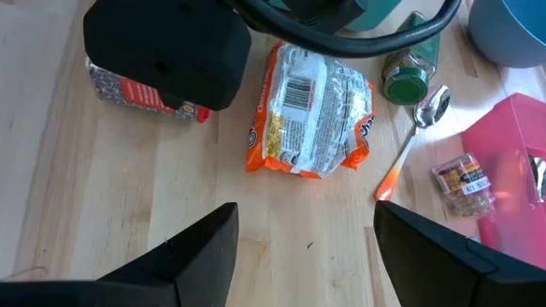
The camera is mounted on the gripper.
Is the green jar at (405, 80) to the right of the pink bin at (528, 187) or to the left of it, in the image?
Answer:
left
To put the pink bin at (528, 187) where the orange-handled spoon at (412, 136) is, should it go right or left in the photo?
Answer:
left
To get the pink bin at (528, 187) to the green jar at (405, 80), which way does it have to go in the frame: down or up?
Answer:
up
